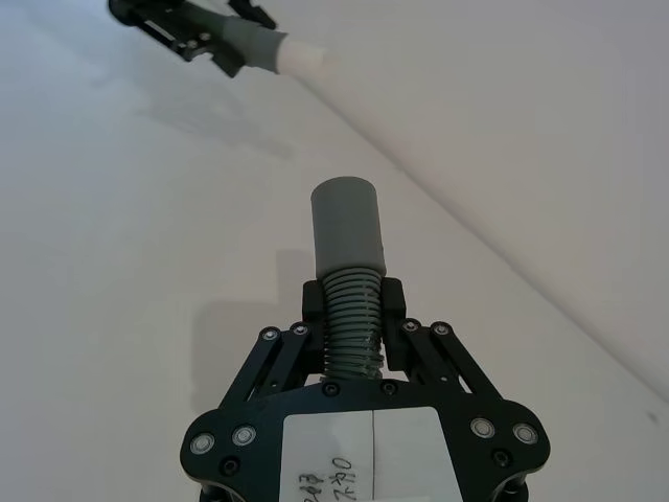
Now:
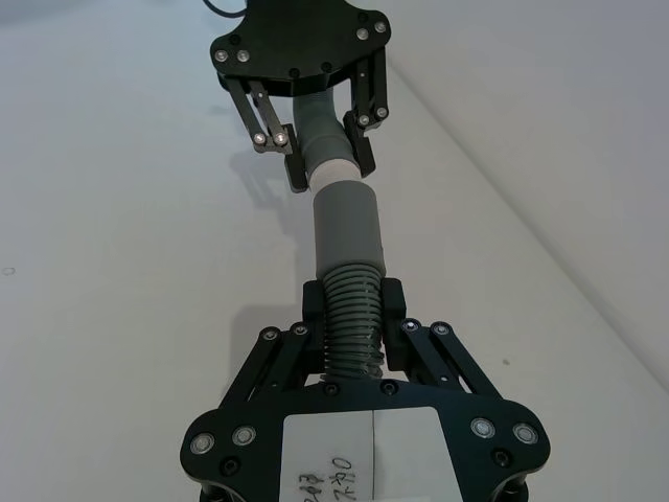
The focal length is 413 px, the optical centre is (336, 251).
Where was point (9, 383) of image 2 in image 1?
out of view
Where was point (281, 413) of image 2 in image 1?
on the gripper
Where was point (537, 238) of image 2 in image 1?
[372, 166]
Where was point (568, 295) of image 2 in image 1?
[405, 211]
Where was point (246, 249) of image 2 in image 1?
[51, 245]
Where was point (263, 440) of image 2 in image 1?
on the gripper
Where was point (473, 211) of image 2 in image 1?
[304, 154]
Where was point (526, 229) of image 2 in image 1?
[359, 160]
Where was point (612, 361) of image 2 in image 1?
[448, 260]
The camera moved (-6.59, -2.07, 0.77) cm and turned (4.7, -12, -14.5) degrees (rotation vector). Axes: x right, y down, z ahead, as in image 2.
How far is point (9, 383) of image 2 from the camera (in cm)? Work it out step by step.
In image 1: out of view, so can't triangulate
Depth ≈ 22.8 cm
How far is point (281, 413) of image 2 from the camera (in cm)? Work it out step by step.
In image 1: it moves with the camera, so can't triangulate
Depth ≈ 11.1 cm
